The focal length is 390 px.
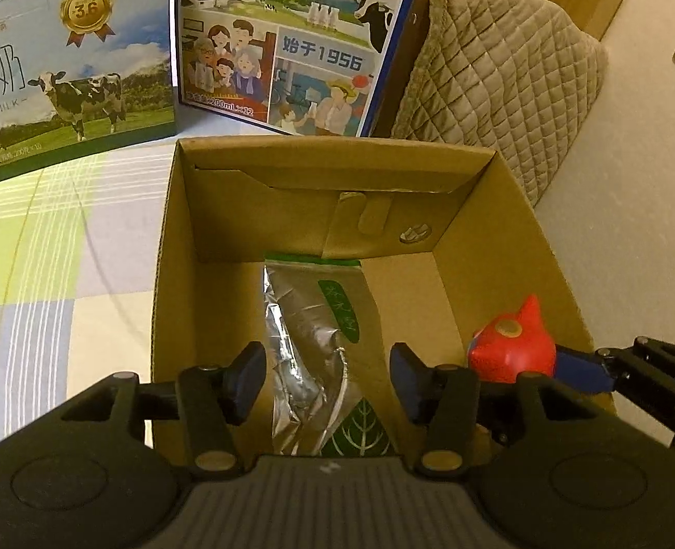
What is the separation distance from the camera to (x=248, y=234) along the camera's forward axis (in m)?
0.274

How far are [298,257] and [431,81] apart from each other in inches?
11.87

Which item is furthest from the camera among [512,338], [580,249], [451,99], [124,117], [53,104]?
[580,249]

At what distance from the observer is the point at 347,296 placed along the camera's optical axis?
296 millimetres

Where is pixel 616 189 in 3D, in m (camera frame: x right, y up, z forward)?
(0.496, 0.144, 0.543)

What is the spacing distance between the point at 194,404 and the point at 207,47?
1.197 ft

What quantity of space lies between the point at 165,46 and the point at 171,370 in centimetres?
27.8

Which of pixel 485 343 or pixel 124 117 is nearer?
pixel 485 343

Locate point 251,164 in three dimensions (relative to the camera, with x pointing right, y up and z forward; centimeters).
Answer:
(-5.0, 6.4, 21.4)

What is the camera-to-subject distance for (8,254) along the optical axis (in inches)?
10.15

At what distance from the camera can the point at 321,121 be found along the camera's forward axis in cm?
36.8

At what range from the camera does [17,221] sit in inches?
10.84

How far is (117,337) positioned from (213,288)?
0.085m

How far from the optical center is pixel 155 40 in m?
0.261

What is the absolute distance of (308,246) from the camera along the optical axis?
0.299m

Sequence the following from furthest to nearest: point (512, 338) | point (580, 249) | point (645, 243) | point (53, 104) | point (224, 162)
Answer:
point (580, 249)
point (645, 243)
point (53, 104)
point (224, 162)
point (512, 338)

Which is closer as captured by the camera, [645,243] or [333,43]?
[333,43]

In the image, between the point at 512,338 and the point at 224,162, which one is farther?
the point at 224,162

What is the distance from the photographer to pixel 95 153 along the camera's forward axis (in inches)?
13.04

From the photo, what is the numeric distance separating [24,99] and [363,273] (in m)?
0.354

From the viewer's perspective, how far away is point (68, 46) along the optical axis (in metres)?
0.221

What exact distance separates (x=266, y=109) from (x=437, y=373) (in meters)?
0.348

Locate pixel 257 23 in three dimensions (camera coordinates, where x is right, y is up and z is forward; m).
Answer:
(-0.071, 0.227, 0.291)
